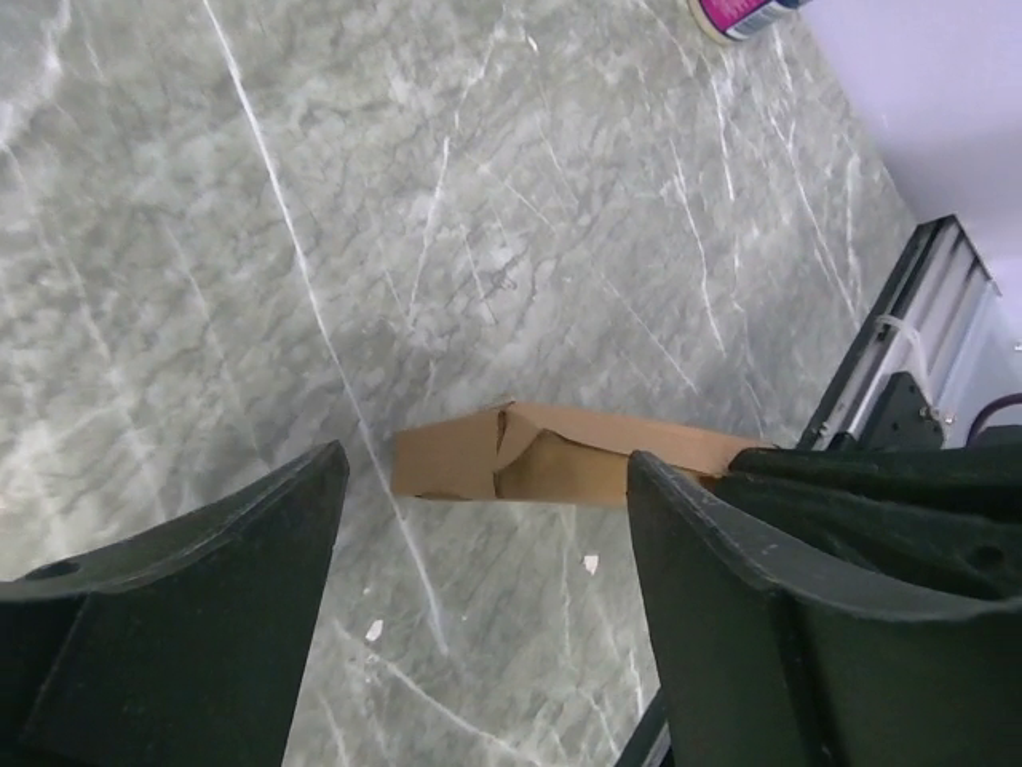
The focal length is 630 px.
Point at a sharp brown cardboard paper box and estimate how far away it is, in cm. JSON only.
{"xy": [516, 451], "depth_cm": 17.8}
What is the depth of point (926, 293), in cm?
50.1
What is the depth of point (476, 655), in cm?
25.8
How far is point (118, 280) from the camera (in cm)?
21.1
